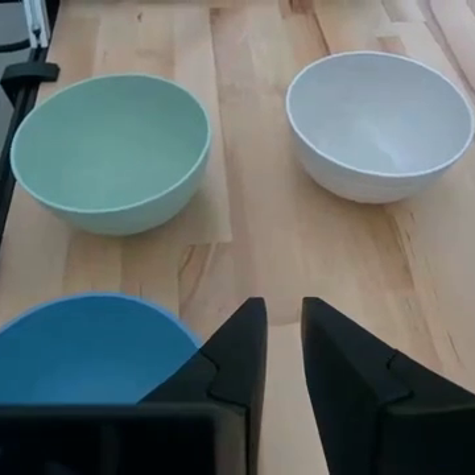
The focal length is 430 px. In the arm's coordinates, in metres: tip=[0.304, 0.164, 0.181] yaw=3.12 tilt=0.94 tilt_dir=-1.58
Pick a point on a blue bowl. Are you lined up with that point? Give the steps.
Blue bowl: at (95, 347)
Where the gripper would land if lowered vertically: (267, 440)
Gap right in the picture ≈ -0.109 m
Gap up in the picture ≈ 0.048 m
Picture right, in the arm's axes = (cos(yaw), sin(yaw)) = (cos(3.12), sin(3.12)) = (-1.000, 0.022)
Picture up, in the arm's axes = (-sin(yaw), cos(yaw)) = (-0.022, -1.000)
Move = gap right × picture right + gap up × picture up = -0.109 × (-1.000, 0.022) + 0.048 × (-0.022, -1.000) = (0.108, -0.050) m
Goal = tip + move = (0.304, 0.164) + (0.108, -0.050) = (0.412, 0.114) m
Length of the move = √(0.108² + (-0.050)²) = 0.119 m
Lined up (within 0.02 m)? 0.119 ≥ 0.02, so no
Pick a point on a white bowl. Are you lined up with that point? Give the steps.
White bowl: at (379, 114)
Where the gripper would land if lowered vertically: (267, 440)
Gap right in the picture ≈ 0.108 m
Gap up in the picture ≈ 0.275 m
Picture right, in the arm's axes = (cos(yaw), sin(yaw)) = (cos(3.12), sin(3.12)) = (-1.000, 0.022)
Picture up, in the arm's axes = (-sin(yaw), cos(yaw)) = (-0.022, -1.000)
Move = gap right × picture right + gap up × picture up = 0.108 × (-1.000, 0.022) + 0.275 × (-0.022, -1.000) = (-0.114, -0.273) m
Goal = tip + move = (0.304, 0.164) + (-0.114, -0.273) = (0.190, -0.109) m
Length of the move = √((-0.114)² + (-0.273)²) = 0.296 m
Lined up (within 0.02 m)? 0.296 ≥ 0.02, so no
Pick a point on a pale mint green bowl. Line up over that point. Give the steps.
Pale mint green bowl: at (110, 144)
Where the gripper would land if lowered vertically: (267, 440)
Gap right in the picture ≈ -0.137 m
Gap up in the picture ≈ 0.236 m
Picture right, in the arm's axes = (cos(yaw), sin(yaw)) = (cos(3.12), sin(3.12)) = (-1.000, 0.022)
Picture up, in the arm's axes = (-sin(yaw), cos(yaw)) = (-0.022, -1.000)
Move = gap right × picture right + gap up × picture up = -0.137 × (-1.000, 0.022) + 0.236 × (-0.022, -1.000) = (0.132, -0.239) m
Goal = tip + move = (0.304, 0.164) + (0.132, -0.239) = (0.436, -0.075) m
Length of the move = √(0.132² + (-0.239)²) = 0.273 m
Lined up to begin with (within 0.02 m)? 0.273 ≥ 0.02, so no
